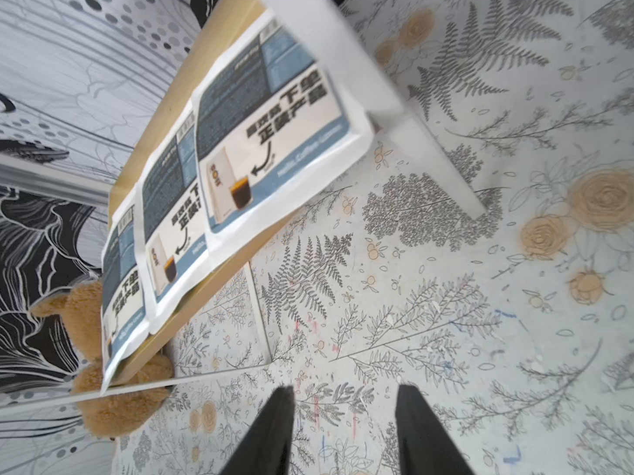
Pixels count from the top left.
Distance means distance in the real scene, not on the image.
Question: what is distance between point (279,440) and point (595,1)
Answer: 325 mm

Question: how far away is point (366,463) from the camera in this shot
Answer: 260 mm

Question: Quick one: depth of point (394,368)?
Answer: 257 mm

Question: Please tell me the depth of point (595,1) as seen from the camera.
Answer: 196 mm

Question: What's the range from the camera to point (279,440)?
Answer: 77 mm

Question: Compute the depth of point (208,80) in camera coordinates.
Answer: 184 mm

